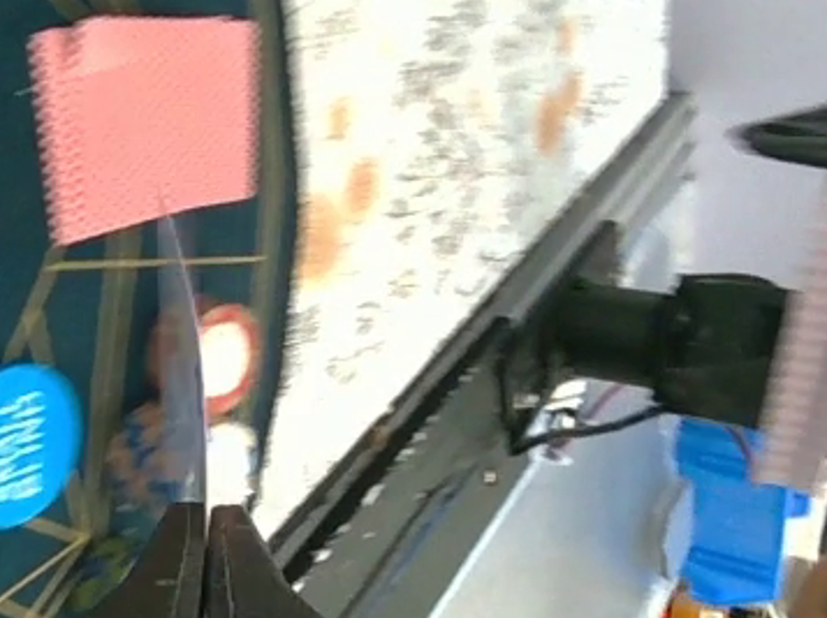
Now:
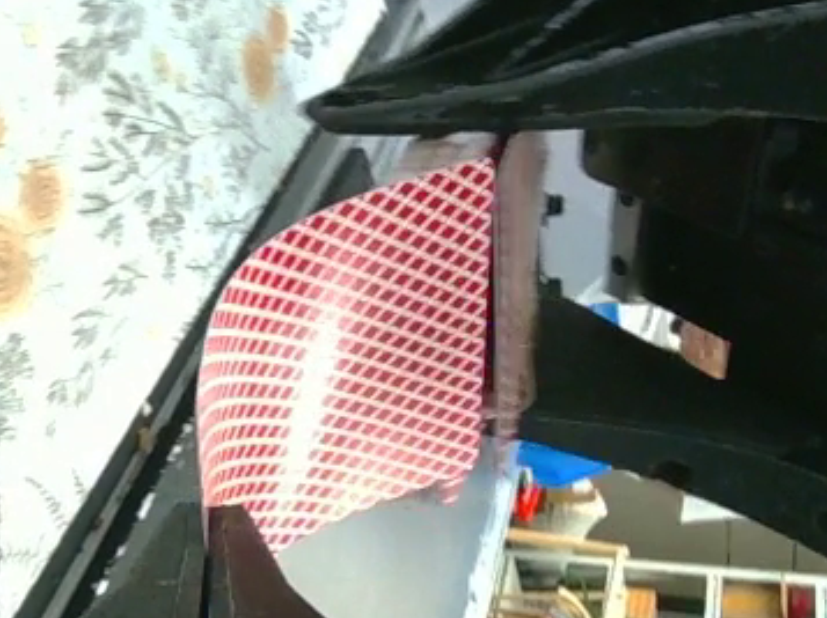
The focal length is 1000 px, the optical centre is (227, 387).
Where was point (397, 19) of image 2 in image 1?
[670, 109]
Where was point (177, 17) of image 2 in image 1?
[495, 62]
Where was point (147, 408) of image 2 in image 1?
[389, 408]
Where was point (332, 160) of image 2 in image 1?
[586, 227]
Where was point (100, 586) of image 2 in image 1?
[320, 554]
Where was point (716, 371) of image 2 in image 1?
out of view
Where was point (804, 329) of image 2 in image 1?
out of view
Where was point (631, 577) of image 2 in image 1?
out of view
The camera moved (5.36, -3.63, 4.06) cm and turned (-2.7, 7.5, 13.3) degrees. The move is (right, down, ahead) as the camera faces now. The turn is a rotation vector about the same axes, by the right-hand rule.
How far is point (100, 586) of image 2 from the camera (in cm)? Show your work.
In image 1: (320, 554)
Lens distortion: small
With the camera's turn undone = (320, 554) rotated by (2.7, -7.5, -13.3) degrees = (220, 495)
Parallax in x = 220 - 100 = 120 px
Pixels from centre = 220 - 227 = -7 px
Depth = (focal length * move right - pixels from centre * move ahead) / parallax = (1000 * 5.36 - (-7) * 4.06) / 120 = (5360 - (-28.42)) / 120 = 5388.42 / 120 = 44.9 cm
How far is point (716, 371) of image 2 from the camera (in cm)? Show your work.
In image 1: out of view, so can't triangulate
Depth ≈ 23.1 cm
